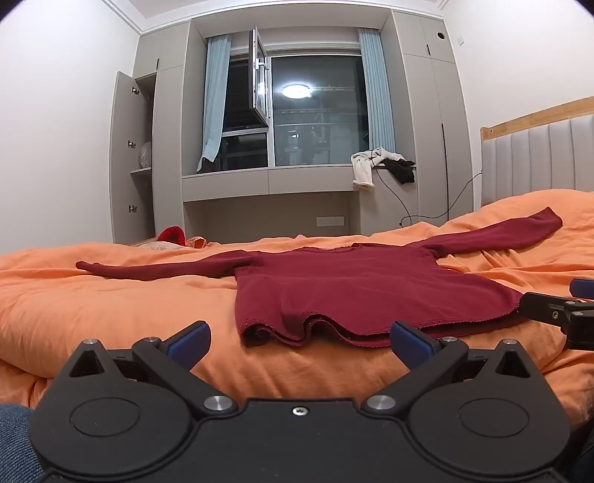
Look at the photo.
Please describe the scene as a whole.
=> The scene is a bedroom in which a dark red long-sleeved top lies spread across orange bedding, with black gripper parts bearing blue pads in the foreground. Behind the bed, grey cabinets surround a window with light blue curtains and an open pane. A padded headboard with a wooden top edge stands at the right, against a white wall.
Estimate the camera's range to the point at (331,29). No need to be exact.
=> 2.1 m
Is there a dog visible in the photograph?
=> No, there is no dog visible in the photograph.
What's the depth of the point at (208,194) in this frame? No need to be exact.
=> 2.1 m
How far is the point at (258,370) from where the picture was taken? No need to be exact.
=> 0.2 m
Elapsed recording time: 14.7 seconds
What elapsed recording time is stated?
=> The stated elapsed recording time is 14.7 seconds.
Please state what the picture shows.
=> The picture shows a dark red long-sleeved garment spread out on a bed with orange bedding, with a black gripper in the foreground.
How far is the point at (198,98) from where the picture was taken? No need to be exact.
=> 2.2 m
